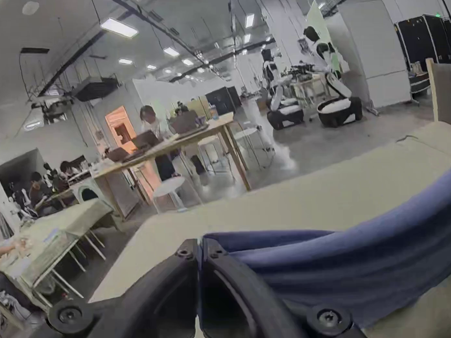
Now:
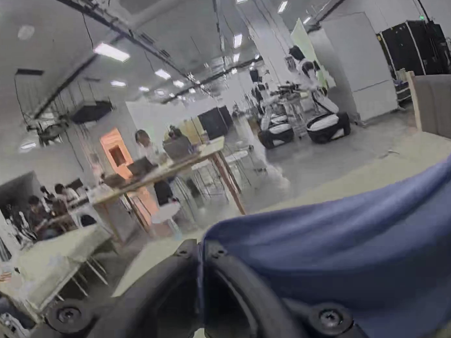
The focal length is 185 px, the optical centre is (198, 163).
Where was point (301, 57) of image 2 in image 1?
[315, 38]
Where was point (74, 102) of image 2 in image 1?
[80, 79]
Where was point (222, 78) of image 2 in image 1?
[232, 59]
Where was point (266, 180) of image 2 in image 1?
[274, 160]
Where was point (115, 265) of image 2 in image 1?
[115, 240]
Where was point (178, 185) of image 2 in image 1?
[182, 161]
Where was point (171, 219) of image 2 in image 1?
[174, 192]
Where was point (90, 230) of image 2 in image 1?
[91, 204]
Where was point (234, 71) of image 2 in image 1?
[244, 52]
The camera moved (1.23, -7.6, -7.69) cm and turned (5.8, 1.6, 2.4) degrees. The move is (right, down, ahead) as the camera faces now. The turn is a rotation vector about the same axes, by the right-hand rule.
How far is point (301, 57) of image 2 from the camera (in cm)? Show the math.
Match in image 1: (315, 38)
Lens distortion: too large to triangulate
Depth ≈ 222.8 cm
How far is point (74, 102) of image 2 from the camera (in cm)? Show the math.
Match in image 1: (80, 79)
Lens distortion: too large to triangulate
Depth ≈ 646.0 cm
